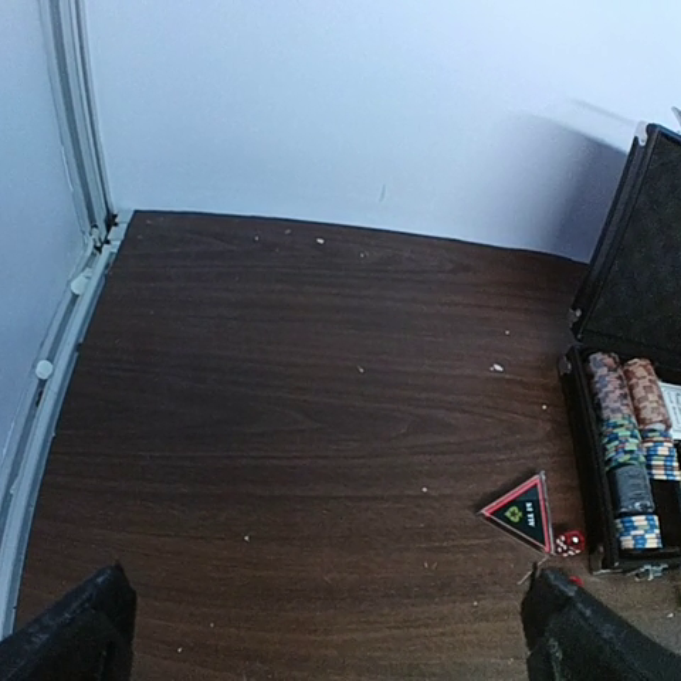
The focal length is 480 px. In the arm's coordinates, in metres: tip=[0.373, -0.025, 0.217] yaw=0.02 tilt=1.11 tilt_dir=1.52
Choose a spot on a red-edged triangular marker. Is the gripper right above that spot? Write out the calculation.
Red-edged triangular marker: pixel (521, 511)
Spot straight below the gripper: (280, 650)
Offset right in the image ≈ 0.175 m
Offset up in the image ≈ 0.098 m
Image right, in the arm's axes = (cos(yaw), sin(yaw)) = (cos(0.02), sin(0.02)) = (1.000, 0.020)
Image up, in the arm's axes = (-sin(yaw), cos(yaw)) = (-0.020, 1.000)
Move = offset right × image right + offset up × image up = 0.175 × (1.000, 0.020) + 0.098 × (-0.020, 1.000) = (0.173, 0.102) m
Goal = tip + move = (0.373, -0.025) + (0.173, 0.102) = (0.546, 0.077) m
Distance to move = √(0.173² + 0.102²) = 0.201 m
Lined up (within 0.02 m)? 0.201 ≥ 0.02, so no
